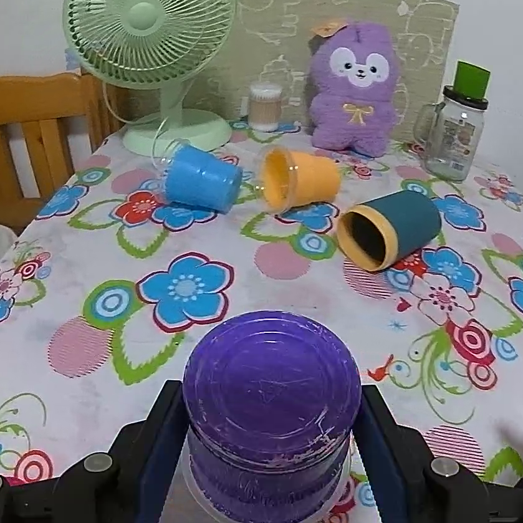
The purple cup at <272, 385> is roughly 4.8cm across.
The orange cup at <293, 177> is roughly 5.9cm across.
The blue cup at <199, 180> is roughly 8.2cm across.
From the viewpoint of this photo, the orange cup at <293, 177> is 37.7cm away.
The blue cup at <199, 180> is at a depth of 38.6cm.
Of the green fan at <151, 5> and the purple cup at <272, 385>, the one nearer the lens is the purple cup.
